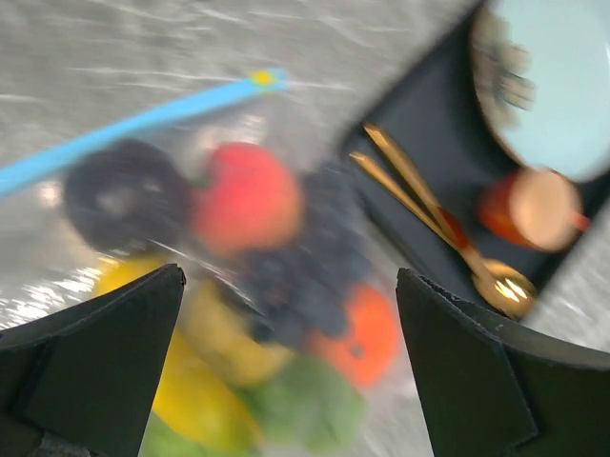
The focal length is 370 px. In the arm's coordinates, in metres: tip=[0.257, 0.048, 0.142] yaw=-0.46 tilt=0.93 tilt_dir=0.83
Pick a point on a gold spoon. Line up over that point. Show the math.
Gold spoon: at (500, 285)
Where the gripper would land: (233, 253)
Error right in the picture ≈ 0.235 m
Error up in the picture ≈ -0.030 m
Picture right, in the arm's axes = (cos(yaw), sin(yaw)) = (cos(-0.46), sin(-0.46)) = (0.896, -0.444)
Picture up, in the arm's axes = (-sin(yaw), cos(yaw)) = (0.444, 0.896)
Move = error right × picture right + error up × picture up = 0.235 × (0.896, -0.444) + (-0.030) × (0.444, 0.896) = (0.197, -0.131) m
New position = tip + move = (0.257, 0.048) + (0.197, -0.131) = (0.454, -0.083) m
Distance to move = √(0.197² + (-0.131)²) = 0.237 m
Lined up before moving (within 0.02 m)? 0.237 ≥ 0.02, so no
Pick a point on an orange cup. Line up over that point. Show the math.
Orange cup: at (532, 208)
Where the gripper would land: (233, 253)
Error right in the picture ≈ 0.221 m
Error up in the picture ≈ 0.036 m
Picture right, in the arm's axes = (cos(yaw), sin(yaw)) = (cos(-0.46), sin(-0.46)) = (0.896, -0.444)
Picture up, in the arm's axes = (-sin(yaw), cos(yaw)) = (0.444, 0.896)
Move = error right × picture right + error up × picture up = 0.221 × (0.896, -0.444) + 0.036 × (0.444, 0.896) = (0.214, -0.066) m
New position = tip + move = (0.257, 0.048) + (0.214, -0.066) = (0.471, -0.018) m
Distance to move = √(0.214² + (-0.066)²) = 0.224 m
Lined up before moving (within 0.02 m)? 0.224 ≥ 0.02, so no
